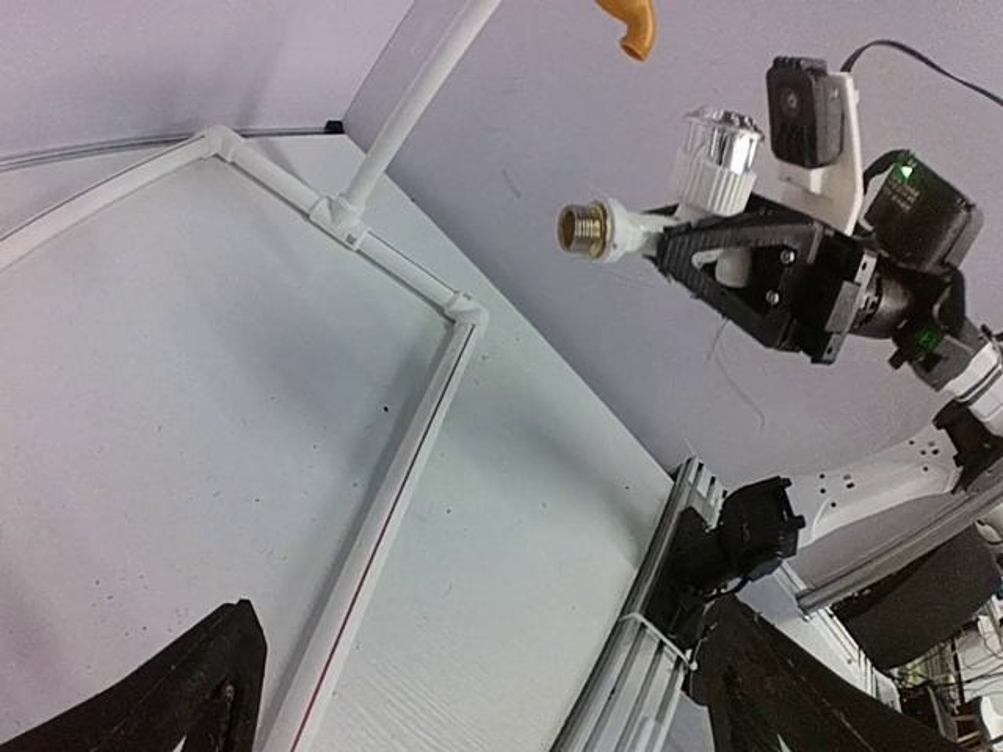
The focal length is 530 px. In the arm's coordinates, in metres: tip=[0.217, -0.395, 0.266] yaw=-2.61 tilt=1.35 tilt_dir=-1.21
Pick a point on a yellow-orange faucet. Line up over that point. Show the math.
Yellow-orange faucet: pixel (646, 27)
Going straight down, the gripper lands at: (225, 731)
Offset right in the picture: about 0.034 m
Offset up in the picture: about 0.307 m
Picture right, in the arm's axes = (cos(yaw), sin(yaw)) = (cos(-2.61), sin(-2.61)) = (-0.862, -0.507)
Picture up, in the arm's axes = (-sin(yaw), cos(yaw)) = (0.507, -0.862)
Move = offset right * picture right + offset up * picture up = 0.034 * (-0.862, -0.507) + 0.307 * (0.507, -0.862) = (0.126, -0.282) m
New position = tip + move = (0.217, -0.395) + (0.126, -0.282) = (0.343, -0.677) m
Distance to move = sqrt(0.126^2 + (-0.282)^2) = 0.309 m
Lined up to begin with (within 0.02 m)? 0.309 >= 0.02, so no
